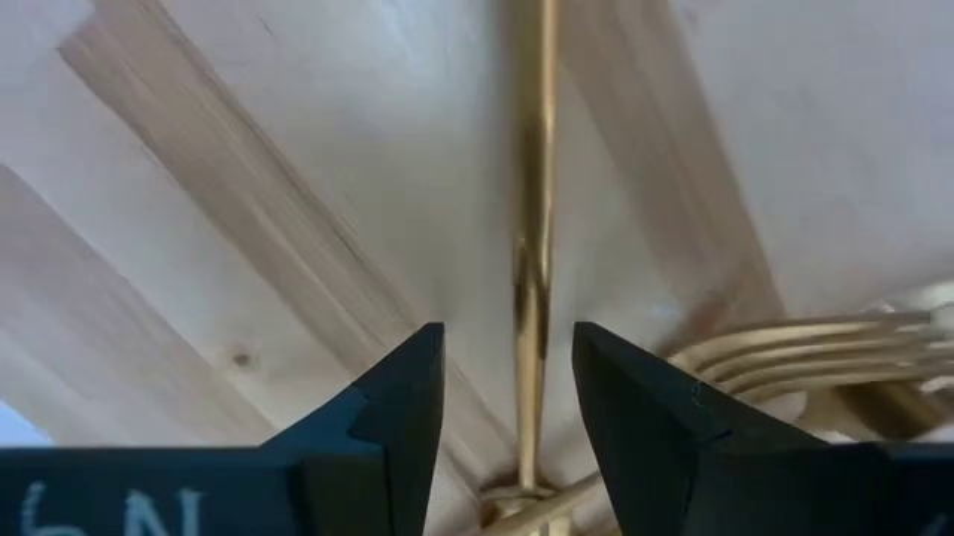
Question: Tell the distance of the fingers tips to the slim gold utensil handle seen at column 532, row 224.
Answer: 0.029 metres

